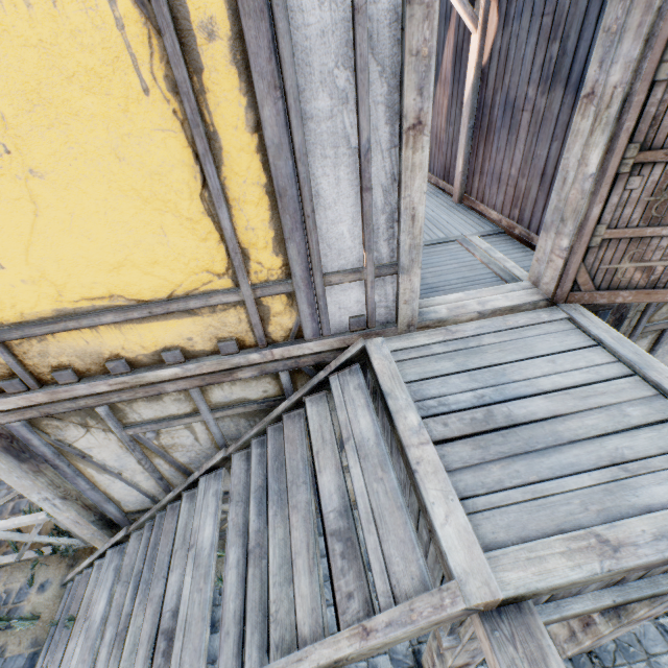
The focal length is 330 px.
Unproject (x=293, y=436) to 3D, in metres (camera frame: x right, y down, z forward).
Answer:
(-0.33, 0.85, 2.78)

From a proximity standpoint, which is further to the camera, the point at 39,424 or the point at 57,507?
the point at 57,507

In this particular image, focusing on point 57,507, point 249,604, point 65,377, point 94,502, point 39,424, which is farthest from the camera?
point 57,507

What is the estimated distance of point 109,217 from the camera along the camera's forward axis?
2.00 metres

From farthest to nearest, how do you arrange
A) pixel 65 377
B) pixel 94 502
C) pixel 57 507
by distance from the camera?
pixel 57 507 → pixel 94 502 → pixel 65 377

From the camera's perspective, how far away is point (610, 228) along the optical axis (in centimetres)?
243

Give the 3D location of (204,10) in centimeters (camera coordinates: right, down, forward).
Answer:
(-60, -150, 155)

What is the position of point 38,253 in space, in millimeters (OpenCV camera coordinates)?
(-1819, -497, 2053)

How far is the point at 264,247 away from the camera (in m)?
2.27

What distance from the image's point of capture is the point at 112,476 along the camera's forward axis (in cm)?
341

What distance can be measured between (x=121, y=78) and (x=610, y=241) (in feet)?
10.7

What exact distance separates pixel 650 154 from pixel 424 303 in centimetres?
173

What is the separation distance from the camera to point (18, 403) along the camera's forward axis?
264 cm

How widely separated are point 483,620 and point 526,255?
362 centimetres

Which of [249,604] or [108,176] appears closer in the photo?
[108,176]

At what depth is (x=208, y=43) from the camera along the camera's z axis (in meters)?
1.62

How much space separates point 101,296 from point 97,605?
11.2 feet

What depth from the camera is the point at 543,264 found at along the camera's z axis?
291 cm

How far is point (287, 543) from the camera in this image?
2260 mm

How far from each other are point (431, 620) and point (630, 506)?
3.65 ft

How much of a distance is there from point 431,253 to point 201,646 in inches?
167

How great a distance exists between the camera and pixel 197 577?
2643 mm

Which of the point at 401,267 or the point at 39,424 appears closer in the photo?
the point at 401,267
